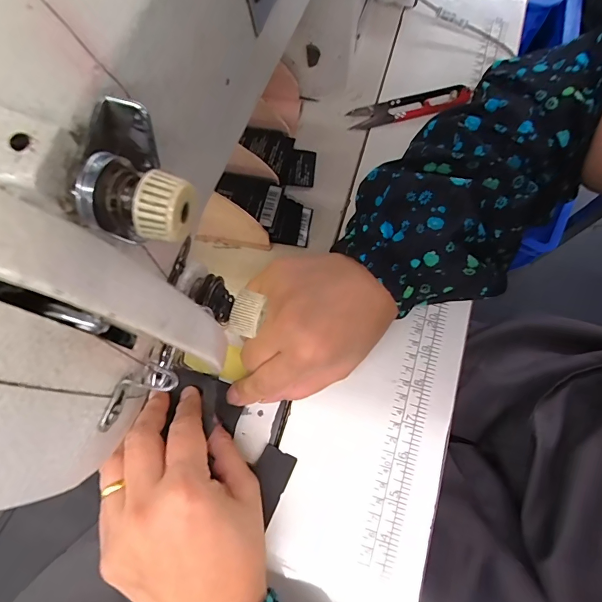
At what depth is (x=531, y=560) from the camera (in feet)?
1.060

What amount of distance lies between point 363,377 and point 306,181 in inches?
6.50

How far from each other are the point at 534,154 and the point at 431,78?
0.164 meters

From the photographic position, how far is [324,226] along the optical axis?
0.319 metres

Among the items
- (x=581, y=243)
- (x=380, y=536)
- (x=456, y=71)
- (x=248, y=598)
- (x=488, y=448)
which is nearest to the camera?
(x=248, y=598)

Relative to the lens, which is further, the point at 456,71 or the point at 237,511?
the point at 456,71

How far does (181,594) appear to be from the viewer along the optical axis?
20.3 cm

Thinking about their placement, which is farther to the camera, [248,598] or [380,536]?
[380,536]

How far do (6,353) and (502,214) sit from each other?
263 millimetres

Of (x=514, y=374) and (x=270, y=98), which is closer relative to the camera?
(x=270, y=98)

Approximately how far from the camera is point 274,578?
0.251 m

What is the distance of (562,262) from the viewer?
1.107 meters

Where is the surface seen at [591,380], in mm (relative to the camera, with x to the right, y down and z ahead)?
(297, 81, 403)

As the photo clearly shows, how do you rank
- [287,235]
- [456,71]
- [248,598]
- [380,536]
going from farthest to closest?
[456,71] → [287,235] → [380,536] → [248,598]

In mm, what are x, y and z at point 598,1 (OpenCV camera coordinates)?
(354, -356, 469)

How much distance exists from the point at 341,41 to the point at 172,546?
35.5 centimetres

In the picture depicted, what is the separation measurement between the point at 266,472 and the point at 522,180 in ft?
0.830

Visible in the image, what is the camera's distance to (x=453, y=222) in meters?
0.240

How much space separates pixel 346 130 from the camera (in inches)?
13.66

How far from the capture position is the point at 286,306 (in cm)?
22.9

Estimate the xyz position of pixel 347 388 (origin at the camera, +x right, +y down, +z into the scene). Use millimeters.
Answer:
(33, 62, 282)

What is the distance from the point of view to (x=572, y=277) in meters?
1.129

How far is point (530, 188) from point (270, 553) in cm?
28.8
